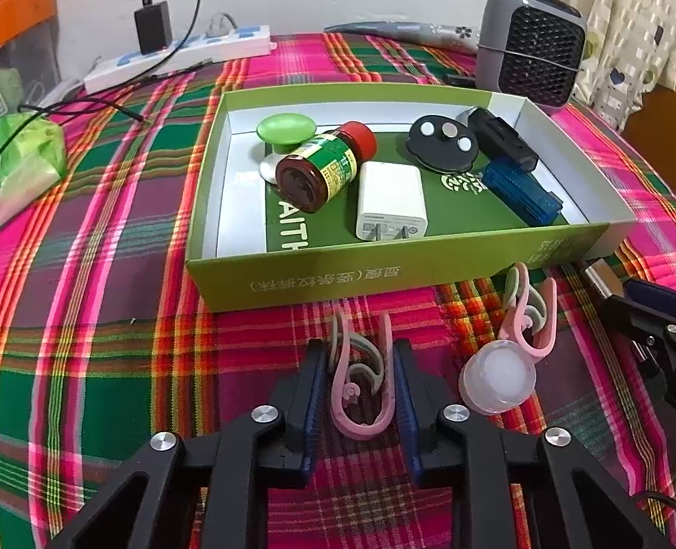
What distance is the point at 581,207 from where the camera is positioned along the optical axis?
189 mm

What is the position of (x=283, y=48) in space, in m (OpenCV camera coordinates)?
(-0.074, -0.287, 0.357)

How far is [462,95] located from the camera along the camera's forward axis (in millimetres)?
216

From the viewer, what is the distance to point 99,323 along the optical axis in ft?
0.430

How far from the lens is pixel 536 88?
248 mm

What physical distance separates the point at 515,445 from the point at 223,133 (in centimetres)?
21.1

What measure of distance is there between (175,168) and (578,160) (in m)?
0.277

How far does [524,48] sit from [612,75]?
72.0 cm

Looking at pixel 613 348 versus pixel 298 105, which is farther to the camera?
pixel 298 105

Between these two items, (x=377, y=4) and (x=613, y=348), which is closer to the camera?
(x=613, y=348)

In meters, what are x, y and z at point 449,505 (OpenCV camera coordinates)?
(0.038, 0.084, 0.095)

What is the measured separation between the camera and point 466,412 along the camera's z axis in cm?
7.8

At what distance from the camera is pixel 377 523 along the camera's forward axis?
9.2cm

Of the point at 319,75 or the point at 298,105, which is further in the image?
the point at 319,75

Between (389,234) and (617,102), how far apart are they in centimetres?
98.6

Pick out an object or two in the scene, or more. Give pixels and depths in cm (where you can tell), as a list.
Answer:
- brown bottle (324, 170): 15.2 cm
- green box (357, 274): 13.0 cm
- white charger (391, 203): 15.1 cm
- pink clip (360, 383): 12.5 cm
- checked cloth (84, 383): 11.3 cm
- small clear pot (497, 377)

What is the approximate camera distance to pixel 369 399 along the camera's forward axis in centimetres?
12.2

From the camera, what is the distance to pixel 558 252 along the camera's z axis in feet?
0.481
